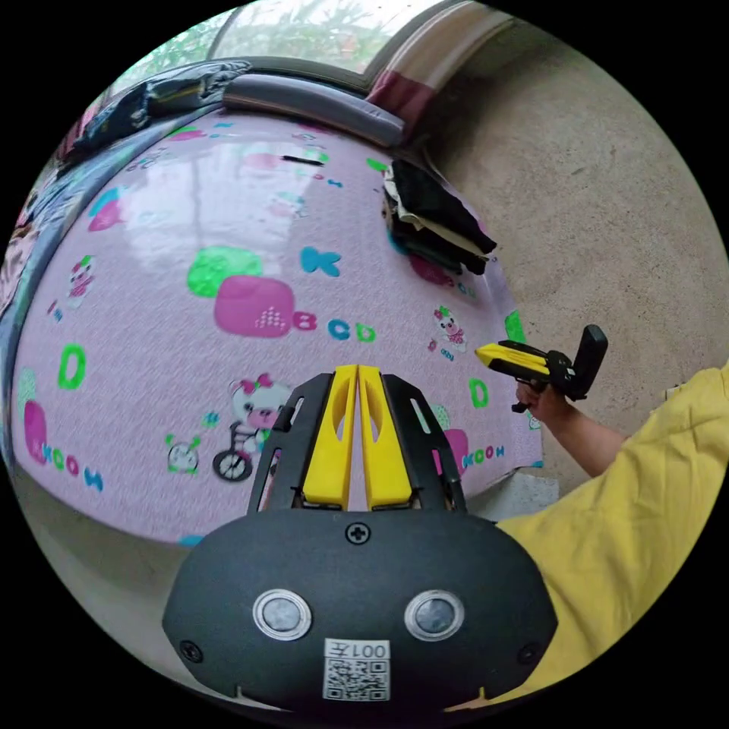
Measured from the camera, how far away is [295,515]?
0.163 ft

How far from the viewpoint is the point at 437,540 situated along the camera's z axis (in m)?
0.044

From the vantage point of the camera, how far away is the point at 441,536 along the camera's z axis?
45 millimetres

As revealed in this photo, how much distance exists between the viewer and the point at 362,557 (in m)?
0.042
